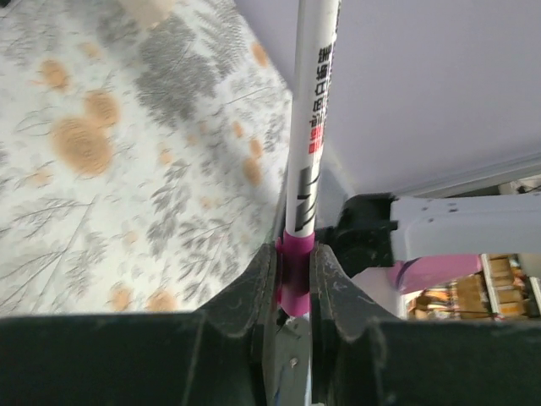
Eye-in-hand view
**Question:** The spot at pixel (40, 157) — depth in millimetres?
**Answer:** 260 millimetres

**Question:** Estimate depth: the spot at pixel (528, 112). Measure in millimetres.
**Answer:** 610 millimetres

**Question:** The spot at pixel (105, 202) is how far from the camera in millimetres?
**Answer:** 292 millimetres

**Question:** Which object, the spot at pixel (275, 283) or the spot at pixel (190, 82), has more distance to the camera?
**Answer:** the spot at pixel (190, 82)

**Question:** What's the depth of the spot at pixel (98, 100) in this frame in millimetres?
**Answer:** 310 millimetres

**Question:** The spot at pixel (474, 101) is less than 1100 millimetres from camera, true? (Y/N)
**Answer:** Y

